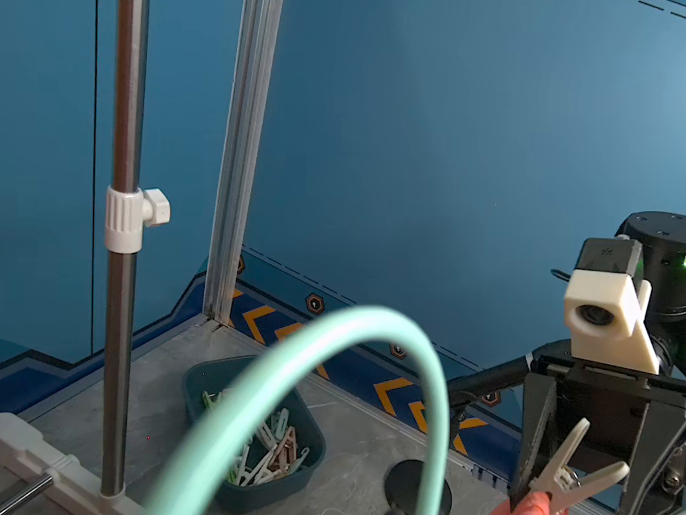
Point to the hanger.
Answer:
(280, 388)

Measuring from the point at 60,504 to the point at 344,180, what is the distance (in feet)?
1.92

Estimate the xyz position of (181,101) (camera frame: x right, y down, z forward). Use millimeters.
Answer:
(-240, -223, 742)

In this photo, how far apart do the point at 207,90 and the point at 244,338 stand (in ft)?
1.53

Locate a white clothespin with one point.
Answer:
(556, 480)

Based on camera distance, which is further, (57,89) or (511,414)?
(511,414)

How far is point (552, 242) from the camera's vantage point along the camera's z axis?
663mm

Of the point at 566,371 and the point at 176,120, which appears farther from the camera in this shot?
the point at 176,120

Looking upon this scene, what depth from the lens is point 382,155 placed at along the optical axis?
75.9cm

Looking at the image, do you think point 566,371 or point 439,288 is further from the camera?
point 439,288

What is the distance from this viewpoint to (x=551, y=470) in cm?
18.8

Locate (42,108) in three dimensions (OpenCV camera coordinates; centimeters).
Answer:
(-33.8, -15.9, 58.2)

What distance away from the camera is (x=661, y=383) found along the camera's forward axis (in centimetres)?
23.1

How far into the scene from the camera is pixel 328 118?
789 millimetres

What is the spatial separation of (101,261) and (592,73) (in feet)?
2.55

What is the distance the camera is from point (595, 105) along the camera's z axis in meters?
0.59

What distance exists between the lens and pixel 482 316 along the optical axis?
29.61 inches

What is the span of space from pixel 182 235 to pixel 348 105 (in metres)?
0.38

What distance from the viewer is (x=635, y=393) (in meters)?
0.23
